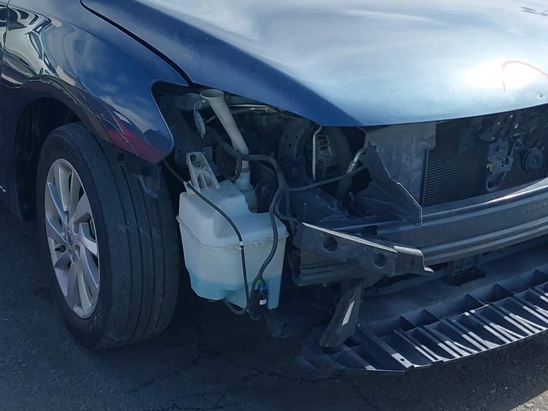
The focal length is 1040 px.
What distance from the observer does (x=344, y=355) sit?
319 cm

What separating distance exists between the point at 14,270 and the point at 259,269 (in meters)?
1.58

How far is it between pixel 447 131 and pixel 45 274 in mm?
1622

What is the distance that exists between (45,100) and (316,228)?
1.23 meters

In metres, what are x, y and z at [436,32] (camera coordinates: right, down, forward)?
(0.51, -0.55, 3.36)

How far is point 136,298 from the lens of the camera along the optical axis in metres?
3.38

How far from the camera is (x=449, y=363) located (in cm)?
364

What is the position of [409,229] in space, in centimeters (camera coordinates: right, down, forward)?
(39, 6, 309)

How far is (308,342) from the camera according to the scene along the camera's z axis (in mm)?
3234

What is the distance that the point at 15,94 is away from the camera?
374 centimetres

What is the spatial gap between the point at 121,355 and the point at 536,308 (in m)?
1.40

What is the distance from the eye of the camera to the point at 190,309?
403 cm

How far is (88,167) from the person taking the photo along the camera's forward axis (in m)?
3.36

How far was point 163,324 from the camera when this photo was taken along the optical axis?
11.6 ft

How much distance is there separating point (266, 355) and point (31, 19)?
146 centimetres

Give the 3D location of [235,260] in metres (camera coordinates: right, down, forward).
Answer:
(-0.11, 0.16, 3.08)

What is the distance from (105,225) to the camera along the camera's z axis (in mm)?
3292

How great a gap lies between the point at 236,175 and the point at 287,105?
1.16 ft
